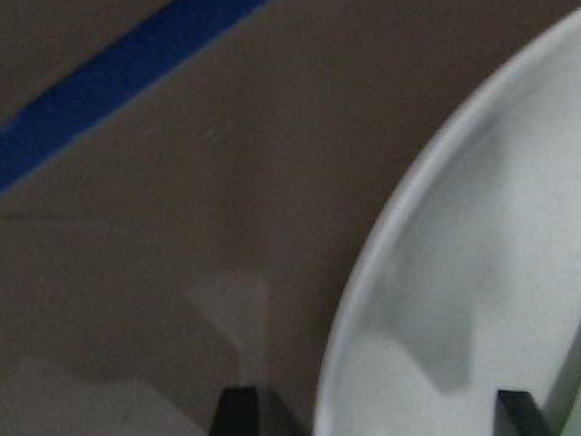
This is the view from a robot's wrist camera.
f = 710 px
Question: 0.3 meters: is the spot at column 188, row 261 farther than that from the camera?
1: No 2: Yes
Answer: 1

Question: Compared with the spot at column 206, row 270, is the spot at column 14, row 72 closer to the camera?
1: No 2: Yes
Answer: 2

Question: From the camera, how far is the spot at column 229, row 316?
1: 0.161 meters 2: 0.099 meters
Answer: 1

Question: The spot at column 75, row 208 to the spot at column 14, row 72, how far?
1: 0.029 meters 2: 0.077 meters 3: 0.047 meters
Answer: 1

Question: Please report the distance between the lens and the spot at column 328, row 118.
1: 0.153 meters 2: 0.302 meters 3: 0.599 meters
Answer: 1

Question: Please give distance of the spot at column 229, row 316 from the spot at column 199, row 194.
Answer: 0.030 meters

